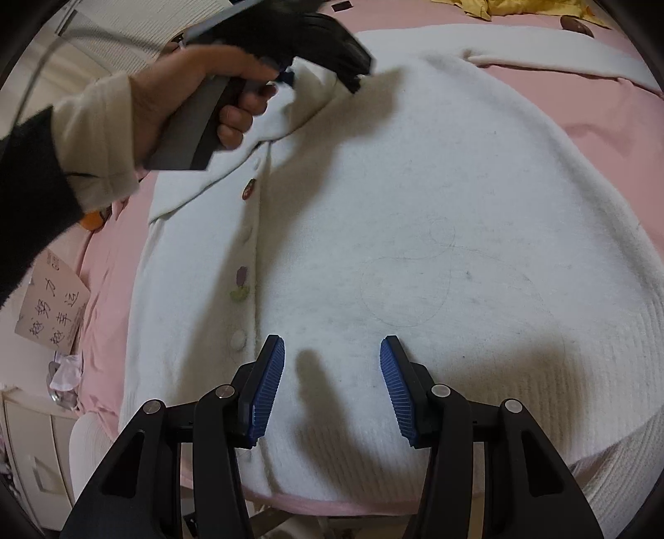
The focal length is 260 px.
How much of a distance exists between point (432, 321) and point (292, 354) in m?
0.084

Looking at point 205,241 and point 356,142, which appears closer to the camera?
point 356,142

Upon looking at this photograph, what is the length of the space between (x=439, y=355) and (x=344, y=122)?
21.3 cm

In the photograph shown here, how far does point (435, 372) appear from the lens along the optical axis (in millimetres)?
111

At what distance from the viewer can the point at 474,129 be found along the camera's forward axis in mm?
144

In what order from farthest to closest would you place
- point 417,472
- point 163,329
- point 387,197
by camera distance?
point 163,329 > point 387,197 > point 417,472

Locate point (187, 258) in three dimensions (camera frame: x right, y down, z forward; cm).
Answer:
(-15.9, -2.2, 25.1)

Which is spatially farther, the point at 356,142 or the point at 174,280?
the point at 174,280

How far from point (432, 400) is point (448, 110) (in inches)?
8.21

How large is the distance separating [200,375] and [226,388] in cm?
13.4

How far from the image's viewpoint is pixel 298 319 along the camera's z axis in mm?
157

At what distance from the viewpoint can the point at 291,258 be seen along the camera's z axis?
178 mm

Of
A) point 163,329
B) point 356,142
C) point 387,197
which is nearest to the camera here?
point 387,197

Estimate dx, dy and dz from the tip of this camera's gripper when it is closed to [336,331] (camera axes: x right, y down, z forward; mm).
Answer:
(2, -6, 14)

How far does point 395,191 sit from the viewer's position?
0.519ft

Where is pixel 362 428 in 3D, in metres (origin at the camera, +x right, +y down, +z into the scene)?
(0.017, 0.079, 0.116)

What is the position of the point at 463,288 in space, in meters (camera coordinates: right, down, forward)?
(0.068, 0.005, 0.118)

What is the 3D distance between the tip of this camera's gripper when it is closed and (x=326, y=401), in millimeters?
33

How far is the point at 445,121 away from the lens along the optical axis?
0.159m

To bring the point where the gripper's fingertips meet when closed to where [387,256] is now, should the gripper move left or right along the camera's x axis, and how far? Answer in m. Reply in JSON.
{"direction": "right", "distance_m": 0.032}

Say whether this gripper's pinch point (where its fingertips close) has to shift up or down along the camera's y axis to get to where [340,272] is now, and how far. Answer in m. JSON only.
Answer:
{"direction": "up", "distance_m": 0.040}

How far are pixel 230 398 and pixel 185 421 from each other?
0.019m

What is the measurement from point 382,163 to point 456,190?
61 mm

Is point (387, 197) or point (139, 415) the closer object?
point (139, 415)

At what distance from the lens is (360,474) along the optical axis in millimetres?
107

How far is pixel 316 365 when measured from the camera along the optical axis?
141 millimetres

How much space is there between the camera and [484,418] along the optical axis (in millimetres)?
65
